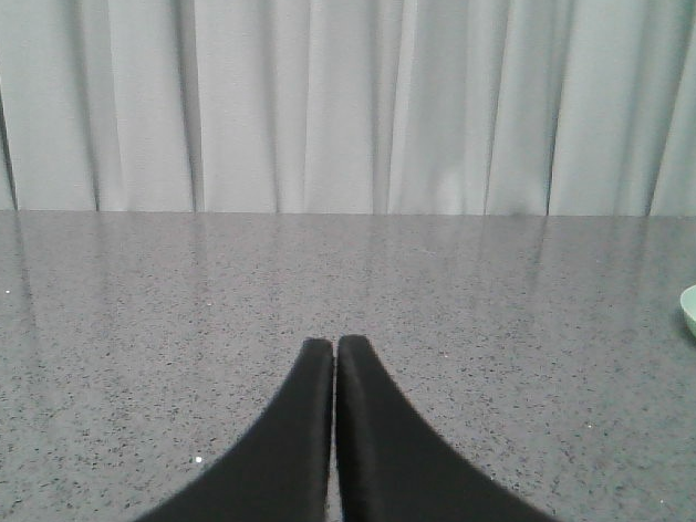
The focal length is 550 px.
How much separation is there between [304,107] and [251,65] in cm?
8.7

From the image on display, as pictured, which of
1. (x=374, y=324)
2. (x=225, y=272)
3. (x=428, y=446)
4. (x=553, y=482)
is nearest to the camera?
(x=428, y=446)

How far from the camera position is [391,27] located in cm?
70.6

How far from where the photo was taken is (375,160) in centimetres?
76.4

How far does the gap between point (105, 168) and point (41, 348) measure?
414 mm

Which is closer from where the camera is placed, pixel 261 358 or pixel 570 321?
pixel 261 358

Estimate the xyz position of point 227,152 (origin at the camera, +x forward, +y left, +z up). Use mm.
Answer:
(737, 165, 150)

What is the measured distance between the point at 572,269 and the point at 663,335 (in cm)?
14.9

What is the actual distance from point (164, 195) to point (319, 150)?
225 mm

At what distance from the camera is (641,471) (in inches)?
11.71

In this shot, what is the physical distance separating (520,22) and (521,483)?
0.599 meters

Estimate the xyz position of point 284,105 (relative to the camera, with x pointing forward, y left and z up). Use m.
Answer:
(0.739, 0.087, 0.214)

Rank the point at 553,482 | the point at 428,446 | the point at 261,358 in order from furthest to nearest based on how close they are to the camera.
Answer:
the point at 261,358
the point at 553,482
the point at 428,446

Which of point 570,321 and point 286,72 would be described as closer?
point 570,321

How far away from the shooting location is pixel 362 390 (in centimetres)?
9.2

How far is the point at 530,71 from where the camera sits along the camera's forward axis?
0.726 metres

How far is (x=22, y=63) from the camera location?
0.676 m

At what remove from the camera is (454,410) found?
0.343 metres

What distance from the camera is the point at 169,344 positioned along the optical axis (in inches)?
16.13

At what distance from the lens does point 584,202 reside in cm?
79.7

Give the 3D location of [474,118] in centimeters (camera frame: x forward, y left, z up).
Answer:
(76.5, -17.7, 20.1)

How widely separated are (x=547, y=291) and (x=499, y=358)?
0.499 ft

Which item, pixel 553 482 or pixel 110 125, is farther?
pixel 110 125
